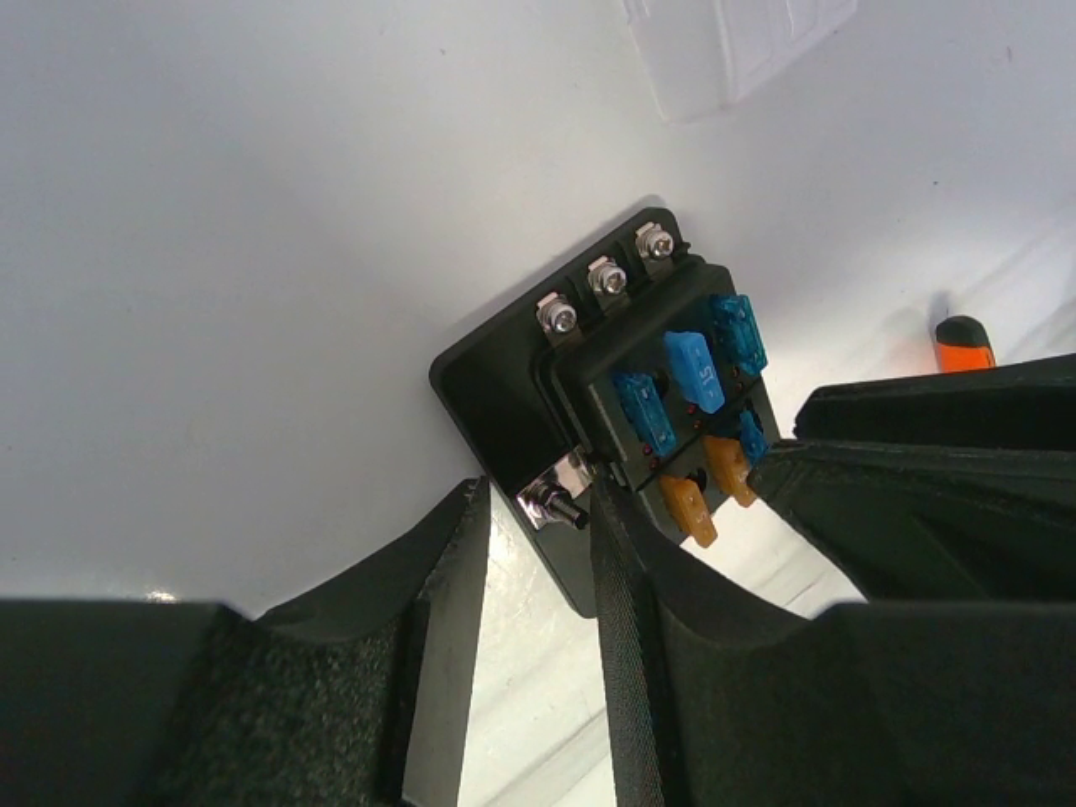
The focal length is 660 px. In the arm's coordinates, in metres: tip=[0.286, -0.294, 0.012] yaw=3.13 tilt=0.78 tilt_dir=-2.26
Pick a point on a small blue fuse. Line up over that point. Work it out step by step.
Small blue fuse: at (733, 318)
Where the gripper would land: (504, 481)
Error right in the picture ≈ 0.046 m
Error up in the picture ≈ 0.037 m
Picture right, in the arm's axes = (cos(yaw), sin(yaw)) = (cos(3.13), sin(3.13)) = (-1.000, 0.012)
Picture up, in the arm's axes = (-sin(yaw), cos(yaw)) = (-0.012, -1.000)
Move = error right · picture right + error up · picture up = 0.046 · (-1.000, 0.012) + 0.037 · (-0.012, -1.000) = (-0.046, -0.036) m
Target = tip + move = (0.286, -0.294) + (-0.046, -0.036) = (0.240, -0.330) m
Length of the move = √((-0.046)² + (-0.036)²) = 0.058 m
Lined up before the move (within 0.02 m)? 0.058 ≥ 0.02, so no
